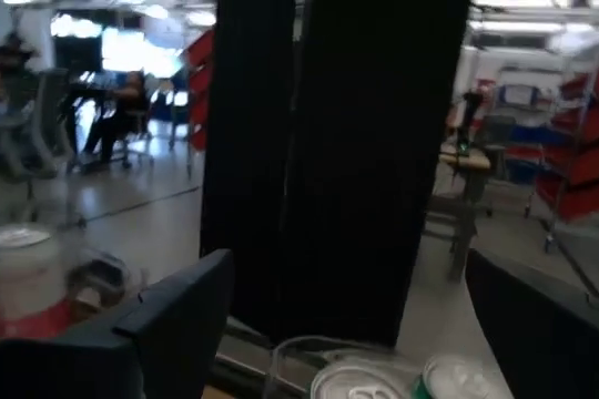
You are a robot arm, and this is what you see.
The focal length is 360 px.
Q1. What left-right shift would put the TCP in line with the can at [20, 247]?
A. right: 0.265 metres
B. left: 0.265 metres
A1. B. left: 0.265 metres

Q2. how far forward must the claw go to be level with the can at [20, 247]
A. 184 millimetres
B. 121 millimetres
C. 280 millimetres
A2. A. 184 millimetres

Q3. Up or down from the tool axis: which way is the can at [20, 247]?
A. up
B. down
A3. B. down

